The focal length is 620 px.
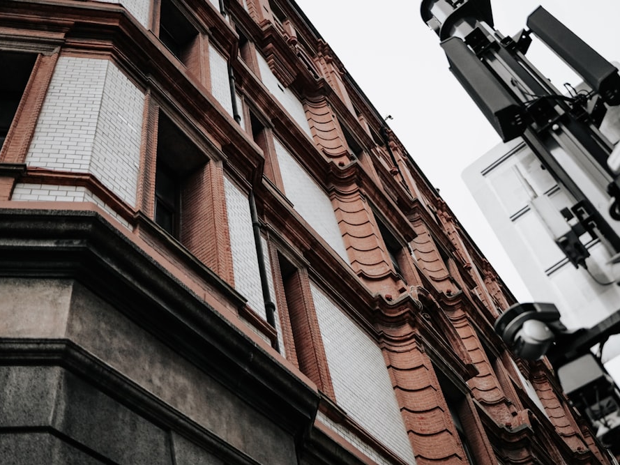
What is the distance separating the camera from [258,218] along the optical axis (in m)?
11.4

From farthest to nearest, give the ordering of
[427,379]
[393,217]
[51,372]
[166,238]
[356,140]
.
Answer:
[356,140], [393,217], [427,379], [166,238], [51,372]

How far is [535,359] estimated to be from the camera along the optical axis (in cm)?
392

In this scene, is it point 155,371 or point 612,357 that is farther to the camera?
point 155,371

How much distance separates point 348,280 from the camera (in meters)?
13.7

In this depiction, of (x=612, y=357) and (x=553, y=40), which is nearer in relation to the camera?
(x=612, y=357)

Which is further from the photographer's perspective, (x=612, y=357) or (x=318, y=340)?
(x=318, y=340)

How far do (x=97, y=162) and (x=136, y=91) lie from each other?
2.25m

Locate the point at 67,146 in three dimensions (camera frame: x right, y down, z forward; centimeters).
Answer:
(-277, -99, 719)

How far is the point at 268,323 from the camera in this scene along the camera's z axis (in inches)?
328

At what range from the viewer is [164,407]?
5.51m

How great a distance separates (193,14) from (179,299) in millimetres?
9020

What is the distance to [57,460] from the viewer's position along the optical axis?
4320 mm

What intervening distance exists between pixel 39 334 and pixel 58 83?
14.4 ft

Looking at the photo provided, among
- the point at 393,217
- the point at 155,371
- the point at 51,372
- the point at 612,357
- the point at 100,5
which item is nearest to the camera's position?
the point at 612,357

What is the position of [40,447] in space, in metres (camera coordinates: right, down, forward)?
(-1.85, 1.48, 4.33)

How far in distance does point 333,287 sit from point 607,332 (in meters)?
9.55

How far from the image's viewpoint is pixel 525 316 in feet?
13.1

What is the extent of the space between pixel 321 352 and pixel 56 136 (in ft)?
18.7

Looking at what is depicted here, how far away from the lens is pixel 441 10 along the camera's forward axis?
640 cm

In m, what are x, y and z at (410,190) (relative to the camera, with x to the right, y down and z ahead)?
(4.93, -2.06, 30.61)

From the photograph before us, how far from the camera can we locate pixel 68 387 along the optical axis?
4838 mm

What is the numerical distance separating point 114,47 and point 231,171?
257 cm
